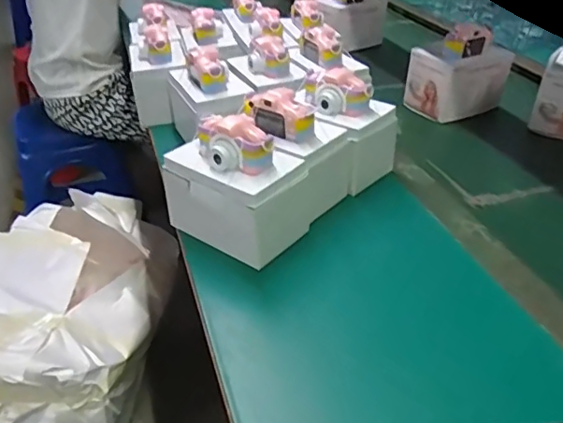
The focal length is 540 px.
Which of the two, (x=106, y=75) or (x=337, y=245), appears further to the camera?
(x=106, y=75)

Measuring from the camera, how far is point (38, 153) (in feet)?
5.05

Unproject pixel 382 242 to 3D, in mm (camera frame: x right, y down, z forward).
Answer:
(114, 35, 612)

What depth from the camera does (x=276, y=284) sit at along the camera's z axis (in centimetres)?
57.0

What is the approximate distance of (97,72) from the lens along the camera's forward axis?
57.11 inches

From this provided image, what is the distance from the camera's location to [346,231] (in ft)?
2.08

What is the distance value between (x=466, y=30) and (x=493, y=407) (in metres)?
0.66

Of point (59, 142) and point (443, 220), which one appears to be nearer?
point (443, 220)

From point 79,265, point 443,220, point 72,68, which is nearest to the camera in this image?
point 443,220

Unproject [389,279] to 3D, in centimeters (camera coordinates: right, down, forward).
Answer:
(11.3, 7.1, 56.9)

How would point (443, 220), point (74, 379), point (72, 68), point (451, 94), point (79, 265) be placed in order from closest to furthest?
1. point (443, 220)
2. point (451, 94)
3. point (74, 379)
4. point (79, 265)
5. point (72, 68)

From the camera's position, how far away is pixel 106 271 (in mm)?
1374

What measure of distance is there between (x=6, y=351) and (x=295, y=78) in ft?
2.54

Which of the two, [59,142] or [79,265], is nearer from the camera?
[79,265]

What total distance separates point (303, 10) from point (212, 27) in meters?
0.17

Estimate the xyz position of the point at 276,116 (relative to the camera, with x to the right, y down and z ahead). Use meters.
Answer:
(-0.006, -0.116, 0.667)

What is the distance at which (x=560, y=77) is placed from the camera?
33.16 inches

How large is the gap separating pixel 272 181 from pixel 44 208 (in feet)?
3.19

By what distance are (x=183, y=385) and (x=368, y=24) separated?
0.98 metres

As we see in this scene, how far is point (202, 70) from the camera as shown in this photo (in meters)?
0.77

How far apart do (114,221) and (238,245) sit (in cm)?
84.7

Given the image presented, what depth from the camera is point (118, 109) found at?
1.46m

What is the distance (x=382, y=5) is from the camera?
4.035ft
